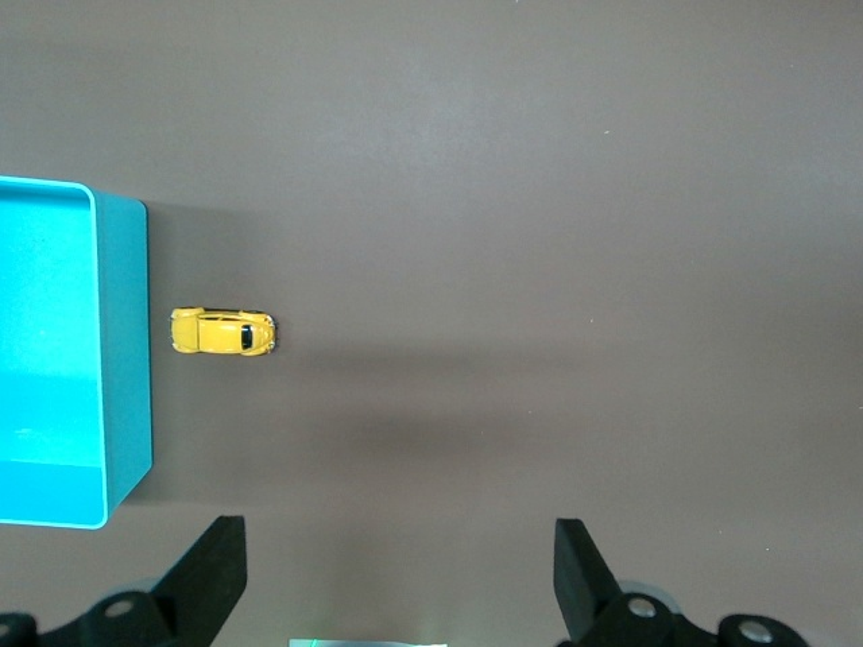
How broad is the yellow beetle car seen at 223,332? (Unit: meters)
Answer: About 0.044m.
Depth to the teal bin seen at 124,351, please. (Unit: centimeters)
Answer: The depth is 49.9cm.
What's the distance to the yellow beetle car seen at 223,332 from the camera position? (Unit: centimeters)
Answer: I'd estimate 52.9cm.
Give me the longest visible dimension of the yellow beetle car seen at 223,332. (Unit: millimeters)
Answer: 103mm, roughly.
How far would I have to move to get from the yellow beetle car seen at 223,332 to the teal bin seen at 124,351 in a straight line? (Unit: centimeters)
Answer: Somewhere around 9.1cm.
